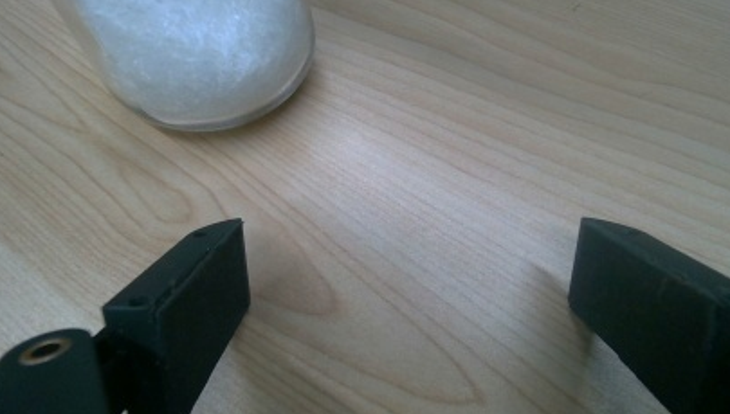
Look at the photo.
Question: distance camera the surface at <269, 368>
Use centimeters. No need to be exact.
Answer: 11 cm from the camera.

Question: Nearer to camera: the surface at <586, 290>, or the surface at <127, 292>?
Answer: I'd say the surface at <127, 292>.

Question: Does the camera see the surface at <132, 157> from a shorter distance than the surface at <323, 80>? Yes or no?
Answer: Yes

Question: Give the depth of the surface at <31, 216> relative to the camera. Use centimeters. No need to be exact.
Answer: Close to 13 cm.

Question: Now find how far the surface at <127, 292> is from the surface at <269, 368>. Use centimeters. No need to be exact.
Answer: About 6 cm apart.

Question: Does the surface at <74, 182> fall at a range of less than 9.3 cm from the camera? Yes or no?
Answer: No

